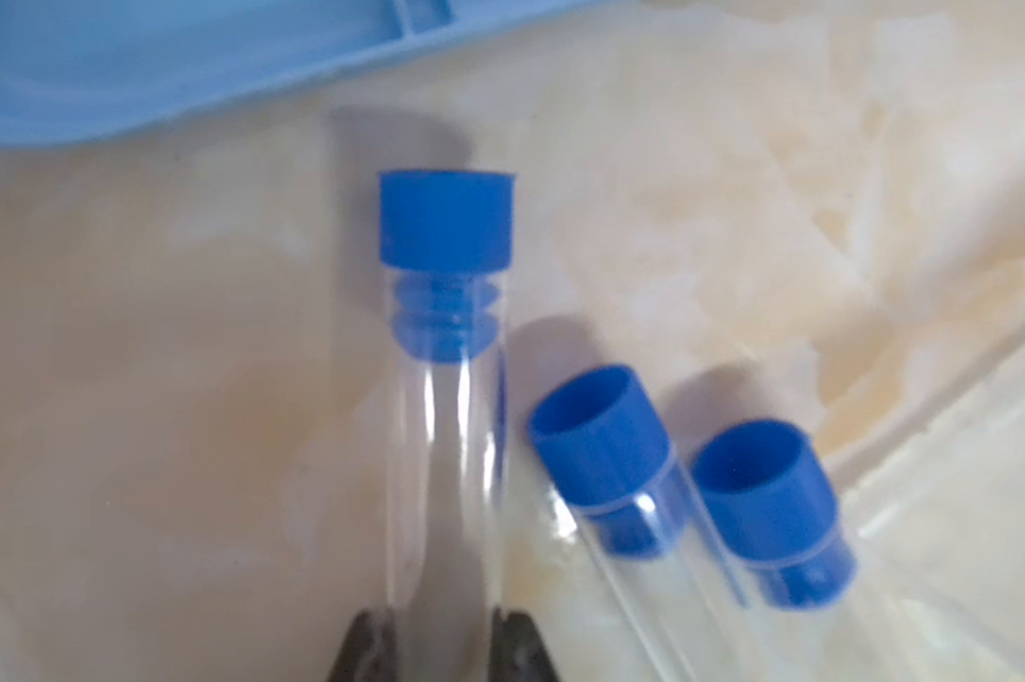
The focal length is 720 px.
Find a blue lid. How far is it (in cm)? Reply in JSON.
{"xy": [594, 426], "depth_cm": 8.5}
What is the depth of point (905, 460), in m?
0.103
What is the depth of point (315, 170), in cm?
9.1
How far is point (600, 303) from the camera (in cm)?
9.7
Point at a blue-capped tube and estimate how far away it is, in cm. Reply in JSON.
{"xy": [446, 214], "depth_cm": 8.0}
